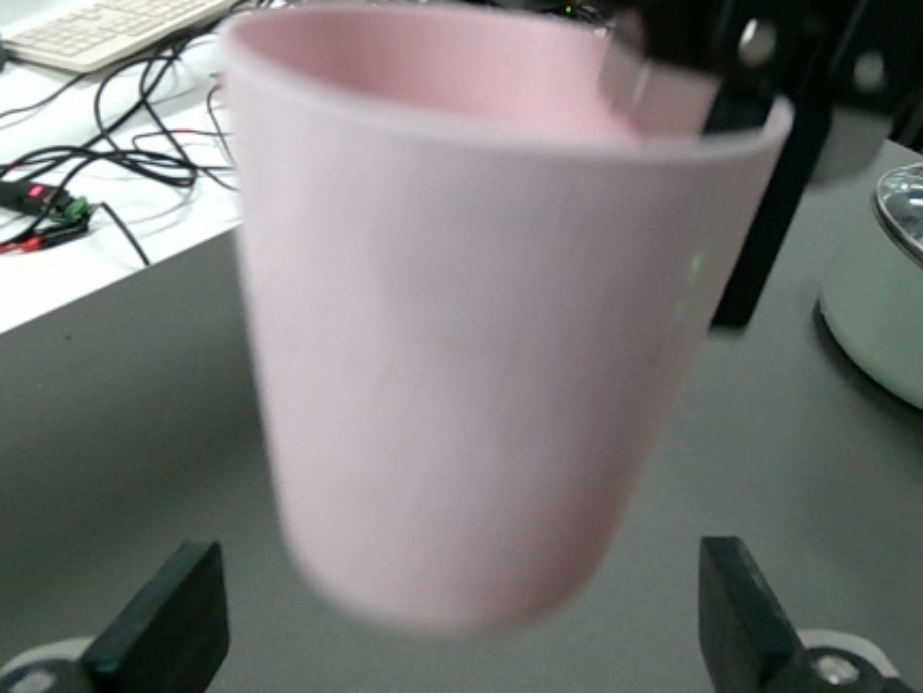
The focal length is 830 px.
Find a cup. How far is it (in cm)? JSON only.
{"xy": [492, 315], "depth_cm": 12.2}
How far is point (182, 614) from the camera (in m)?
0.134
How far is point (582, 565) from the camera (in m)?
0.162
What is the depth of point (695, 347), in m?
0.147
